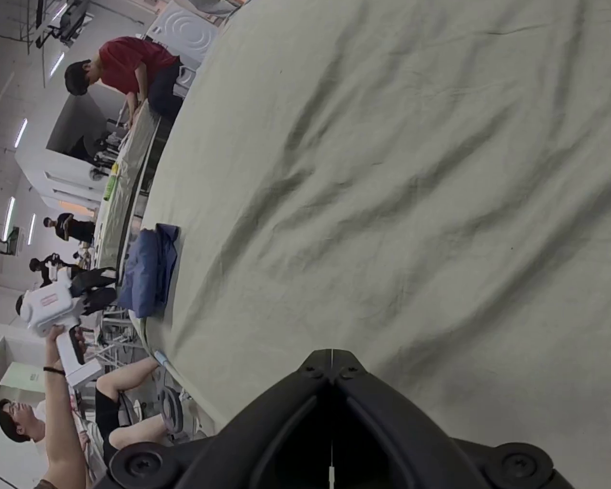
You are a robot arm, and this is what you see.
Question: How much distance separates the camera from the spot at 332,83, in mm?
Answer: It's about 243 millimeters away.

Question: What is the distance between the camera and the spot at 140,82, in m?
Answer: It's about 1.409 meters away.

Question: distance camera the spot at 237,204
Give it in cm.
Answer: The depth is 31.1 centimeters.

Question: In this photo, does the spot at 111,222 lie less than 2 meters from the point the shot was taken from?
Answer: yes

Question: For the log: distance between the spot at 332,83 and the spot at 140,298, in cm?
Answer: Straight line: 43.7 centimeters.

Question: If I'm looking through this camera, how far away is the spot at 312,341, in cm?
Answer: That's 19.8 centimeters.

